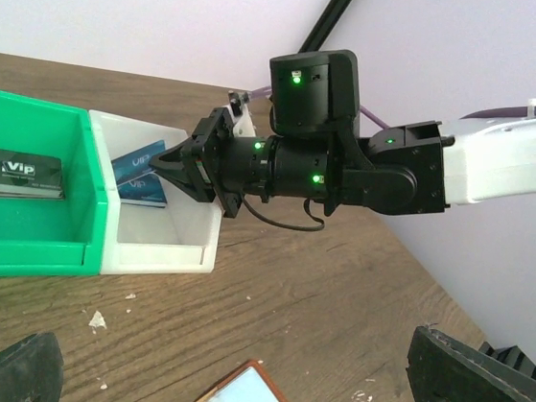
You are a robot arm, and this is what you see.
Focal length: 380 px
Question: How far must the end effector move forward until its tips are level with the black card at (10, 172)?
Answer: 29.3 cm.

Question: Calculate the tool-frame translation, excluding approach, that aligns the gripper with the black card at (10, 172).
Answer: 22.9 cm left, 4.7 cm down.

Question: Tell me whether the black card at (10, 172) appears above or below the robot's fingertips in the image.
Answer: Above.

